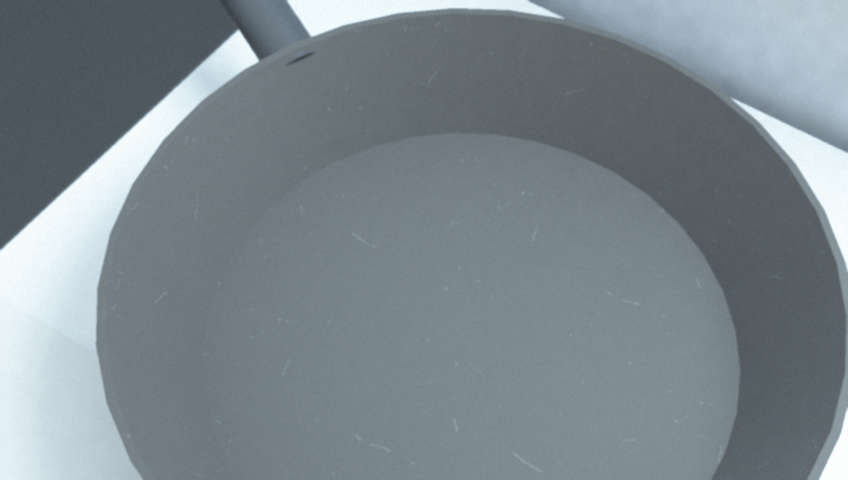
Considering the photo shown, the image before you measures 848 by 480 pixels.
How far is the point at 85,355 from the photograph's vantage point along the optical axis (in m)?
0.419

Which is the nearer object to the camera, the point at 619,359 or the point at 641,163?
the point at 619,359

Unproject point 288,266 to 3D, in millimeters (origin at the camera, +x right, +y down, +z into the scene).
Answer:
(-49, 10, 435)

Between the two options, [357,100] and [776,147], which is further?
[357,100]

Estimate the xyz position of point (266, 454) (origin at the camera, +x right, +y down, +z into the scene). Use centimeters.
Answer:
(-5.1, 7.0, 39.4)

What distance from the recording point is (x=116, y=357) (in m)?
0.371

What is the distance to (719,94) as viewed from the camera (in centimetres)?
42.9

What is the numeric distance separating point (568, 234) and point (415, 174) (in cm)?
6.3

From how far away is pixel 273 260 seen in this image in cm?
43.7

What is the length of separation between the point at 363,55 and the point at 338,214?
6.1cm

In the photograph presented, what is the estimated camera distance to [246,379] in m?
0.409

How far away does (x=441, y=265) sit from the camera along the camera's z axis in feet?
1.431

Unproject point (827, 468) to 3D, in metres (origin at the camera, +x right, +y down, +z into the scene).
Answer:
(0.133, 0.076, 0.398)

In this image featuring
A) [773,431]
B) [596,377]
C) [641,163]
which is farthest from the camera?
[641,163]

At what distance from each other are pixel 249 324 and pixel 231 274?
2.2 cm

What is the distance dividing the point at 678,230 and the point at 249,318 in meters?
0.160

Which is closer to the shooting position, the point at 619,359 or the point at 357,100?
the point at 619,359

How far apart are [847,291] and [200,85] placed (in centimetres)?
26.4

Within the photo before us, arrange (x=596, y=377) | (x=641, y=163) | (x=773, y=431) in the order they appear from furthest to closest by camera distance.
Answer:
(x=641, y=163), (x=596, y=377), (x=773, y=431)

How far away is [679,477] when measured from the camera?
0.390 metres

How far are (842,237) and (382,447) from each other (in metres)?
0.192

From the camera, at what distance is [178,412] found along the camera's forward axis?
0.386 m

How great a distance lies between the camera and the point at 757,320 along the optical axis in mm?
413
